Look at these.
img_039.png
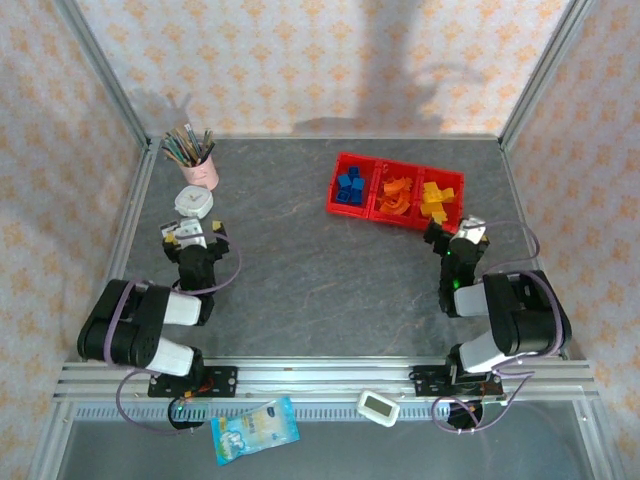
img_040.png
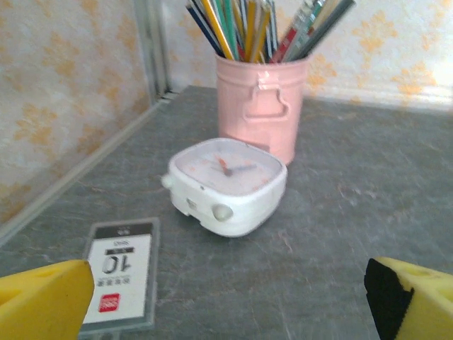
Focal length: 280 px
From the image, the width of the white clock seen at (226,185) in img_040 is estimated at 10 cm.
